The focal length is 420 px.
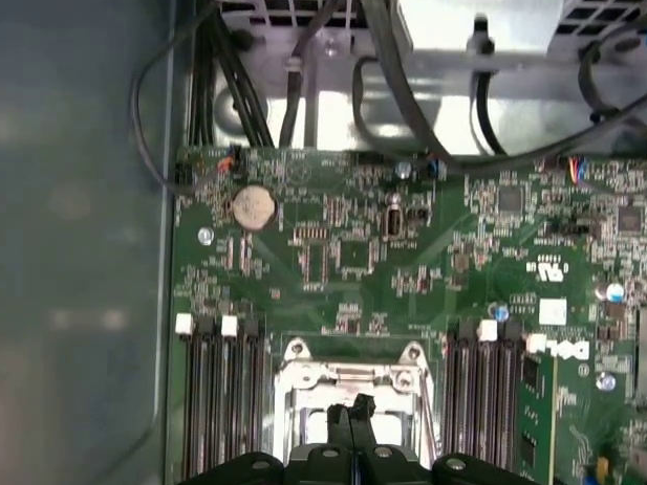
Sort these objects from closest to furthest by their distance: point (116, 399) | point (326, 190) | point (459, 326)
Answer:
point (116, 399) < point (459, 326) < point (326, 190)

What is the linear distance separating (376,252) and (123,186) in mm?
114

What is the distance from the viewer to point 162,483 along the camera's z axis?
0.200 meters

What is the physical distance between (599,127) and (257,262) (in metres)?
0.168

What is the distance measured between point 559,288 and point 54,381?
210 mm

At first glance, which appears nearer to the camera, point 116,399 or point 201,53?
point 116,399

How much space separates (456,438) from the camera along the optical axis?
195mm

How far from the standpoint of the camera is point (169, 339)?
200 millimetres

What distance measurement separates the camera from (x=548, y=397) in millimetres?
168

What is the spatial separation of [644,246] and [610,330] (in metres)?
0.044

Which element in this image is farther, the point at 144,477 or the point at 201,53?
the point at 201,53

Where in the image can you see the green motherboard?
(346,247)

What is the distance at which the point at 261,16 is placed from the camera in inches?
7.95

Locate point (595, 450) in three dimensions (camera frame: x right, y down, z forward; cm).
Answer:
(13.1, 10.1, 19.6)

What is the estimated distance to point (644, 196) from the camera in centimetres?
20.0

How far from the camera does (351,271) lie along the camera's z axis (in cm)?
20.1

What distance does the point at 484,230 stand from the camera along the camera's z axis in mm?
201

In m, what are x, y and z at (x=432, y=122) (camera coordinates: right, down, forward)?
(0.057, -0.063, 0.216)
